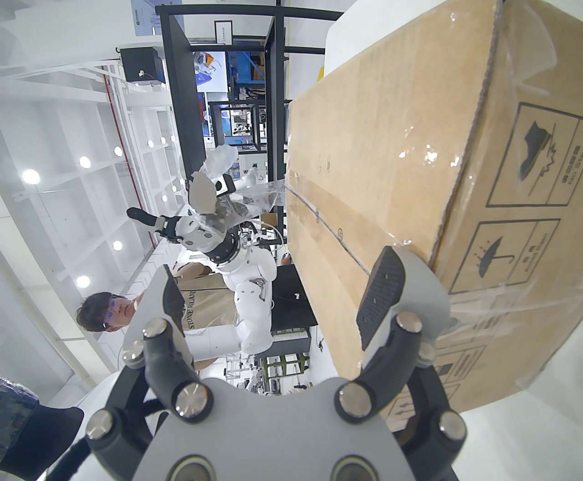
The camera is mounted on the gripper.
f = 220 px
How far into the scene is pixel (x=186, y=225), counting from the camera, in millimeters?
341 mm or so.
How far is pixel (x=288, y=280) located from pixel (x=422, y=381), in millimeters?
They're about 1008 mm apart.
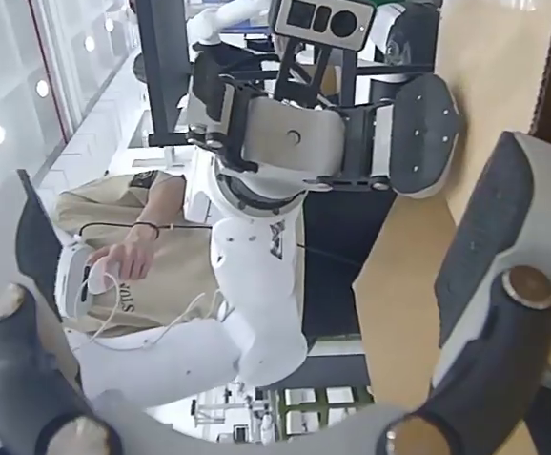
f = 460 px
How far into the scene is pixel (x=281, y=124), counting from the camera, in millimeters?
258 mm or so.
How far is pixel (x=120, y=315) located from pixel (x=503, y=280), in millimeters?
They're about 973 mm apart.
